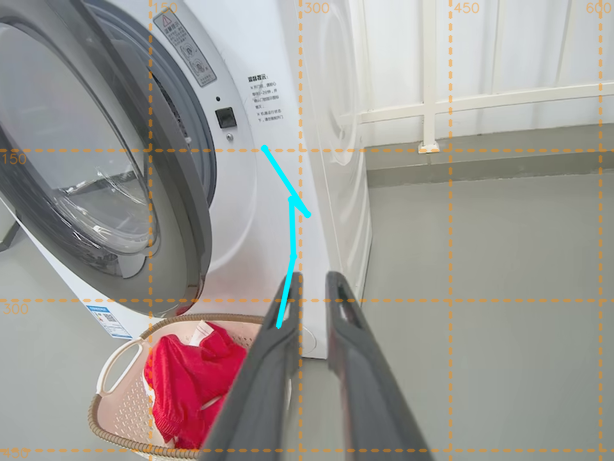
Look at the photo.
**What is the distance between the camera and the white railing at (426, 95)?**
120.6 cm

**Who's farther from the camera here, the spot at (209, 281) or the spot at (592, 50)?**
The spot at (592, 50)

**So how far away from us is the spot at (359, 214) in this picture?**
73.2 cm

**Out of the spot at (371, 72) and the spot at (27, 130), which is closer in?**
The spot at (27, 130)

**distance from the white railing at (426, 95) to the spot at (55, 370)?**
146.4 cm

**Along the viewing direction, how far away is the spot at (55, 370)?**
76.3 cm

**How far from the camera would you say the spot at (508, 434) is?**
43.7 cm

